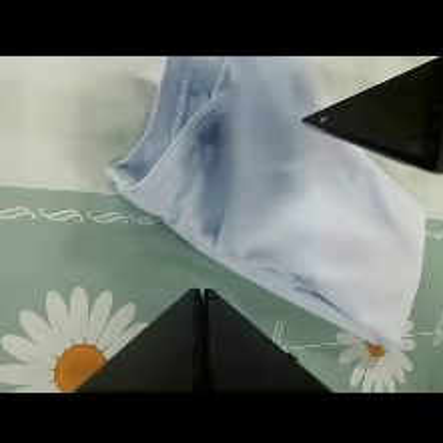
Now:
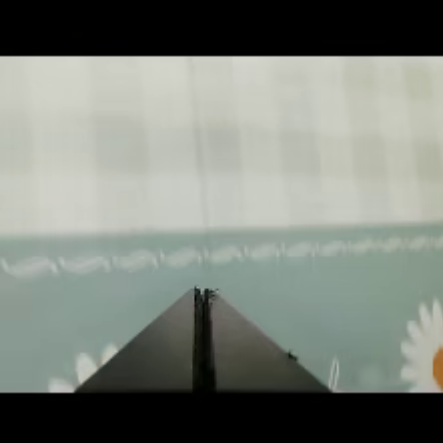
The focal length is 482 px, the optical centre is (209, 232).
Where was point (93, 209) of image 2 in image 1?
[72, 167]
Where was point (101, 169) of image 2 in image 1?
[82, 132]
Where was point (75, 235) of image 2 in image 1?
[54, 189]
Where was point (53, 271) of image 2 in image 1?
[32, 219]
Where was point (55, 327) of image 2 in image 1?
[30, 270]
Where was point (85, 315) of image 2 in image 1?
[58, 262]
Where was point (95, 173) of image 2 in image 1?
[77, 135]
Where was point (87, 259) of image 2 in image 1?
[64, 212]
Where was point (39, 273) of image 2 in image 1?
[19, 220]
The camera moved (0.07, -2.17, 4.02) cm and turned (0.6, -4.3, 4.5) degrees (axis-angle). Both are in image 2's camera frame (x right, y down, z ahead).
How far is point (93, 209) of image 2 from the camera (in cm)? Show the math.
Match in image 1: (72, 167)
Lens distortion: small
Corrected for the turn = (72, 167) rotated by (-0.6, 4.3, -4.5) degrees = (106, 183)
Disparity in y = 183 - 209 = -26 px
Pixels from centre = 183 - 232 = -49 px
Depth = (focal length * move down - pixels from centre * move ahead) / disparity = (482 * (-2.17) - (-49) * 4.02) / (-26) = (-1045.94 - (-196.98)) / (-26) = -848.96 / (-26) = 32.7 cm
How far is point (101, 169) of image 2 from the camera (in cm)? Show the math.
Match in image 1: (82, 132)
Lens distortion: small
Corrected for the turn = (82, 132) rotated by (-0.6, 4.3, -4.5) degrees = (113, 148)
Disparity in y = 148 - 169 = -21 px
Pixels from centre = 148 - 232 = -84 px
Depth = (focal length * move down - pixels from centre * move ahead) / disparity = (482 * (-2.17) - (-84) * 4.02) / (-21) = (-1045.94 - (-337.68)) / (-21) = -708.26 / (-21) = 33.7 cm
